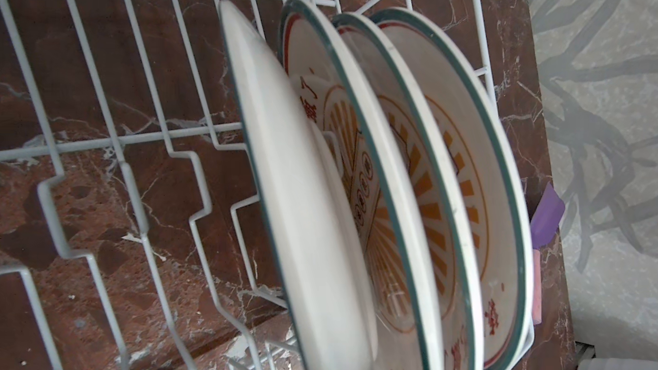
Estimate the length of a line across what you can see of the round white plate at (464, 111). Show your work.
Actual span ~ 12.1 cm
Opposite edges: (420, 15), (522, 346)
Span in the image = sqrt((522 - 420)**2 + (346 - 15)**2) = 346 px
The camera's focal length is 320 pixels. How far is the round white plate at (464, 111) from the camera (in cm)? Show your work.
Distance from the camera = focal length * actual span / span in the image = 320 * 12.1 / 346 = 11.2 cm
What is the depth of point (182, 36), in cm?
21.4
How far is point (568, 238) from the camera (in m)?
0.627
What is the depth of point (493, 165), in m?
0.107
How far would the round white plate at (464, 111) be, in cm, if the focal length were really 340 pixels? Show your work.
Distance from the camera = focal length * actual span / span in the image = 340 * 12.1 / 346 = 11.9 cm
